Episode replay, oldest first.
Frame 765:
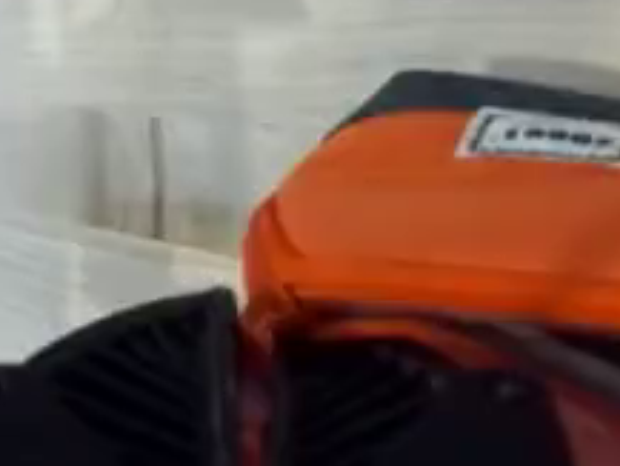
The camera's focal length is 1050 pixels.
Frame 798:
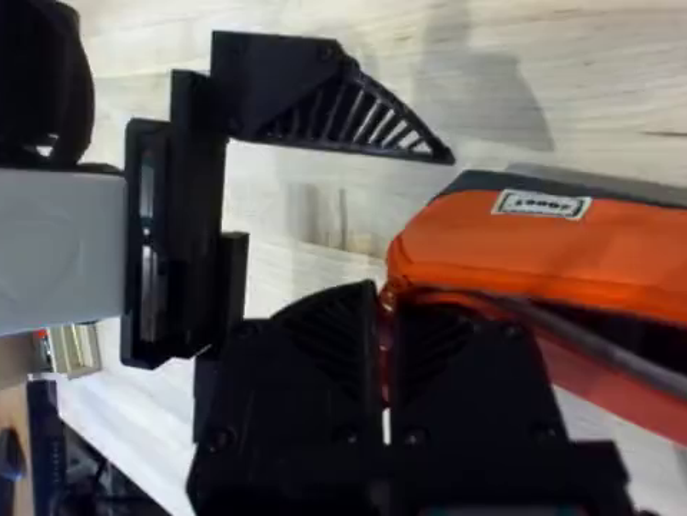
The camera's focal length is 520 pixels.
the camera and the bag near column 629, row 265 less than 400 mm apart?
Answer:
Yes.
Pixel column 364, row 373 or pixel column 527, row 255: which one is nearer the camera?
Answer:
Pixel column 364, row 373.
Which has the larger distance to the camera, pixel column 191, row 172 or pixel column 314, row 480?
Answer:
Pixel column 191, row 172.
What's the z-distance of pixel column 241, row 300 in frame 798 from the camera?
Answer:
Around 270 mm.
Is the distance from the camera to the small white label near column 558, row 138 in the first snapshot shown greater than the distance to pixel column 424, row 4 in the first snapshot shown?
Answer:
No.
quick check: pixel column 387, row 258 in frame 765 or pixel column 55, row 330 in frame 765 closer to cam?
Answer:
Pixel column 387, row 258 in frame 765.
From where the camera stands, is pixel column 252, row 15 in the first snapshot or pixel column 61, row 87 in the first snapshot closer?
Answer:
Pixel column 252, row 15 in the first snapshot.
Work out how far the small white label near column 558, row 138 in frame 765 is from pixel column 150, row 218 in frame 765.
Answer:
Around 199 mm.
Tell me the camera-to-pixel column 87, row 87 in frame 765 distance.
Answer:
Around 401 mm.
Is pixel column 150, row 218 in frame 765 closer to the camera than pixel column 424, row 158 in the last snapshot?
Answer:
No.
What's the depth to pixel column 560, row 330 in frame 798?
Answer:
Around 190 mm.
